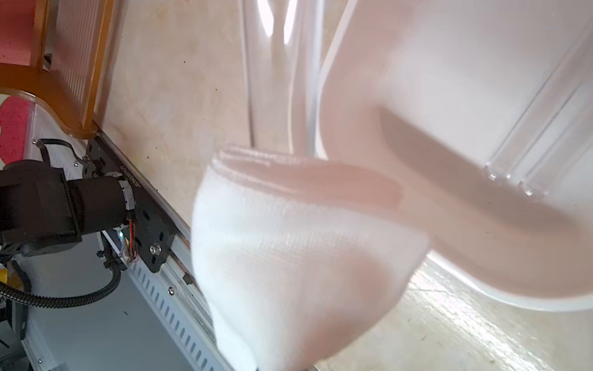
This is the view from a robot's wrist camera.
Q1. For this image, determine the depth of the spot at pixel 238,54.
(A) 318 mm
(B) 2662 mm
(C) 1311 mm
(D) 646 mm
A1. A

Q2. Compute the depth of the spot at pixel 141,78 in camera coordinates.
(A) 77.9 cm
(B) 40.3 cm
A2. B

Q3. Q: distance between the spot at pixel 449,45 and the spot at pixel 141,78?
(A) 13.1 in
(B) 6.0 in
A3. A

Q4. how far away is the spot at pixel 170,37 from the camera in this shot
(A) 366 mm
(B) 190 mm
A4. A

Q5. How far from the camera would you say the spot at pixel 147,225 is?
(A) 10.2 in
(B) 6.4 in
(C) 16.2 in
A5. C

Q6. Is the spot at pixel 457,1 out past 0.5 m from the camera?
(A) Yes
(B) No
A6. B

